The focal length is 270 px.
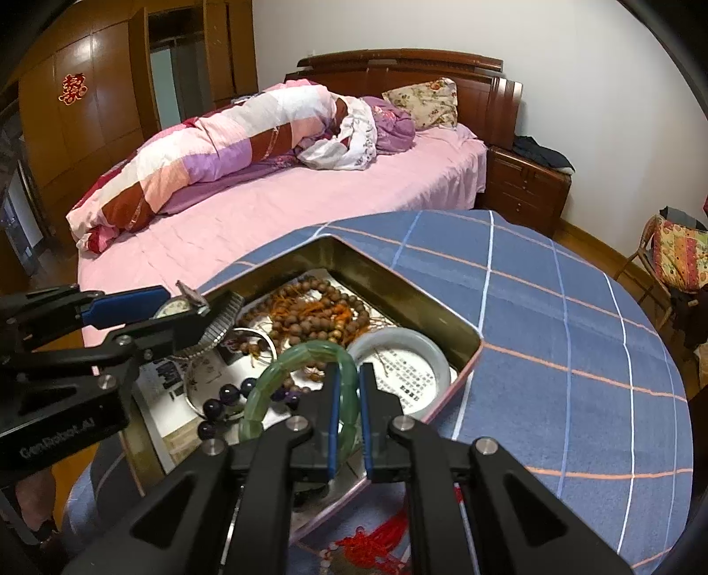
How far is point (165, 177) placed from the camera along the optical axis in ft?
2.057

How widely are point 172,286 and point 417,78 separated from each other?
1865 mm

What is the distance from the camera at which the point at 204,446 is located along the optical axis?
0.063 m

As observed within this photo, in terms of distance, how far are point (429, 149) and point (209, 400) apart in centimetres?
132.9

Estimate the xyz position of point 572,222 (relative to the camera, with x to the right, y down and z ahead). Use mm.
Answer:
(1641, -574, 1380)

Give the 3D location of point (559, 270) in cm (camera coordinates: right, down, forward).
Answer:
(24.8, -3.7, 24.0)

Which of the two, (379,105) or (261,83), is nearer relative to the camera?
(379,105)

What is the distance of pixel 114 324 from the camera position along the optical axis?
11.1 cm

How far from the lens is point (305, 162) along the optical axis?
0.881 meters

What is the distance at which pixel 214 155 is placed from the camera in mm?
692

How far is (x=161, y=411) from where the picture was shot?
14.5 centimetres

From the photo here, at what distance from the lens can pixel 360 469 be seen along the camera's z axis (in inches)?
5.18

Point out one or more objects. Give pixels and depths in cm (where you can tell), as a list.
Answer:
- red knotted tassel (372, 548)
- smooth green jade bangle (309, 353)
- blue checked cloth (574, 337): 18.3 cm

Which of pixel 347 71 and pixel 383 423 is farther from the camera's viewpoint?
pixel 347 71

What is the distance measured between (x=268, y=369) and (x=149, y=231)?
805mm

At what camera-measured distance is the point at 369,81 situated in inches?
58.80

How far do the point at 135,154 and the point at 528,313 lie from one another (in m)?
1.131

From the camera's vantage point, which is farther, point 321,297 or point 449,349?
point 321,297
